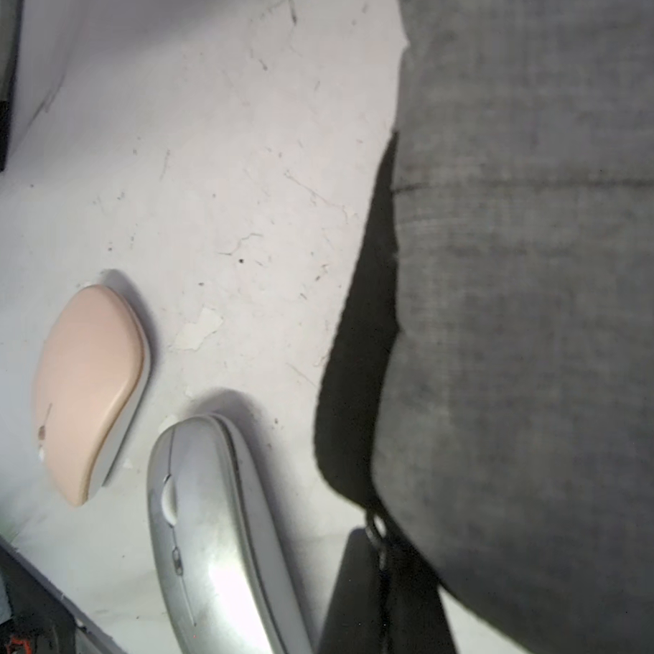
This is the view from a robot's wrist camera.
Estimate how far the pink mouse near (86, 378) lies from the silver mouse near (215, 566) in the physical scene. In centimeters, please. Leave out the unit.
10.3
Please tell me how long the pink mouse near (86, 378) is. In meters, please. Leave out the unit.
0.084
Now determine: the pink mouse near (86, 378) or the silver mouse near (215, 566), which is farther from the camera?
pink mouse
